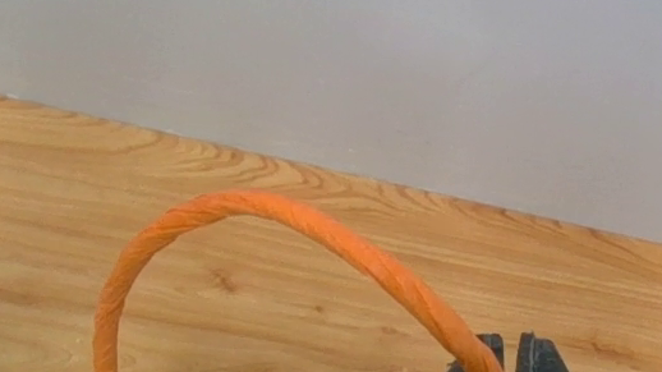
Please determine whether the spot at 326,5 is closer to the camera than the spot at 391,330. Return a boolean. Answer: true
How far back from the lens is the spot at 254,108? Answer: Its depth is about 50.3 centimetres.
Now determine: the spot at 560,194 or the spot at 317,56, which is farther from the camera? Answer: It would be the spot at 560,194.
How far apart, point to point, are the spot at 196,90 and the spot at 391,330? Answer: Looks like 18.0 centimetres.
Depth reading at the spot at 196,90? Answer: It's about 49.7 centimetres away.
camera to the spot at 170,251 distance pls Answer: Somewhere near 50.9 centimetres.
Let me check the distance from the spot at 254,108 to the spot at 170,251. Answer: Close to 9.7 centimetres.
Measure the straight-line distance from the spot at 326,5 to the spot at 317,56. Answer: Looks like 4.1 centimetres.
